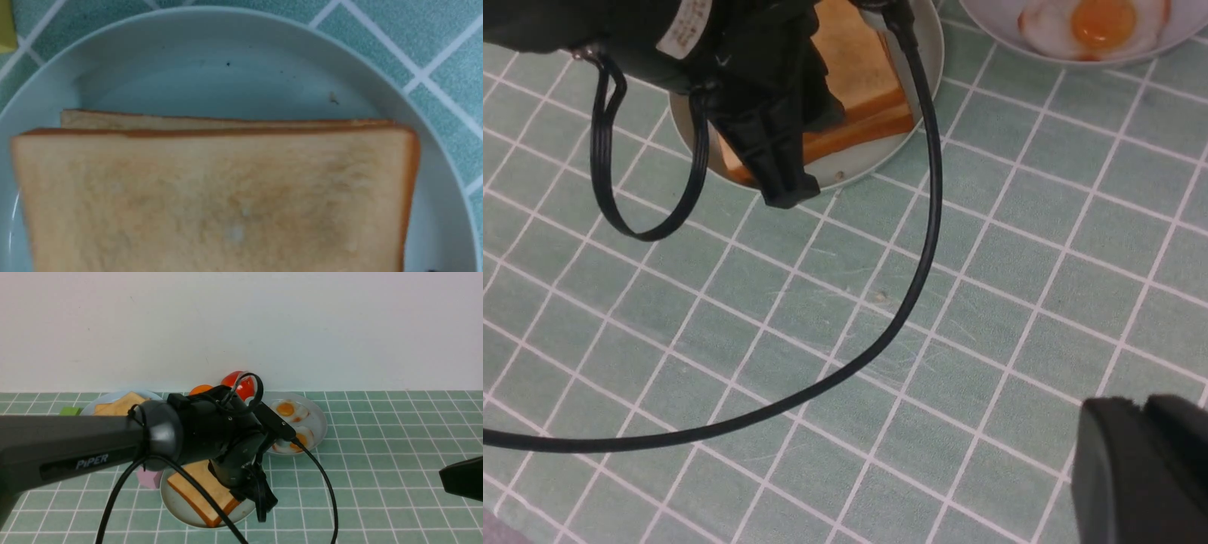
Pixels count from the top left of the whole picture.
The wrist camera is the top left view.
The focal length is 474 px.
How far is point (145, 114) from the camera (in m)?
0.168
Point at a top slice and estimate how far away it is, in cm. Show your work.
Location: (196, 239)
Opposite edges: (31, 244), (403, 244)
Size in pixels = 403 − 31 = 372 px
Physical size ≈ 11.2 cm
Depth = focal length × physical size / size in pixels = 474 × 11.2 / 372 = 14.3 cm
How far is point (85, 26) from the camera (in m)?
0.196
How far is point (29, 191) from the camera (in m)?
0.145
